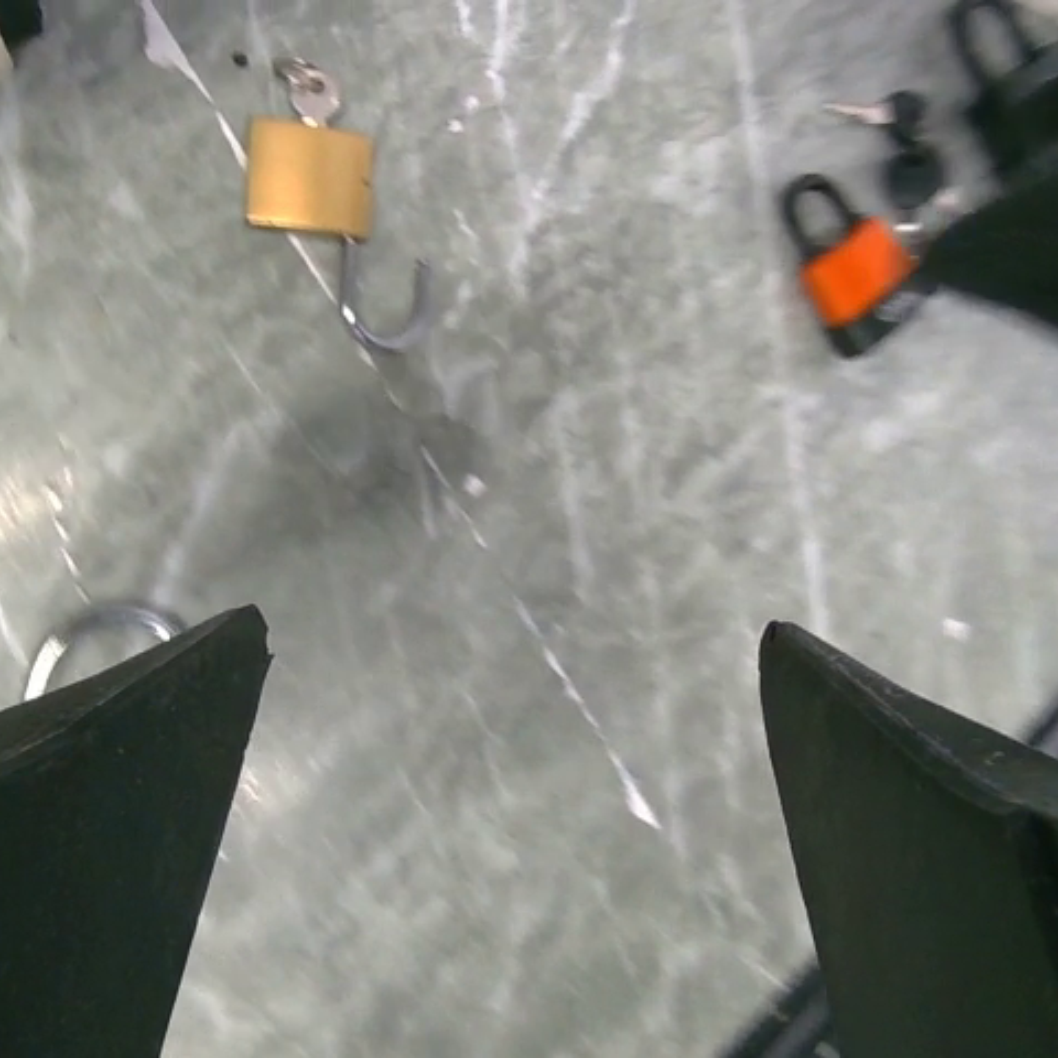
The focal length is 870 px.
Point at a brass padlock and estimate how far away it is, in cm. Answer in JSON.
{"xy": [311, 170], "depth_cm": 25.9}
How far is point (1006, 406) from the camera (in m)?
0.407
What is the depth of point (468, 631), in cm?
30.0
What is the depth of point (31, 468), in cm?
24.3
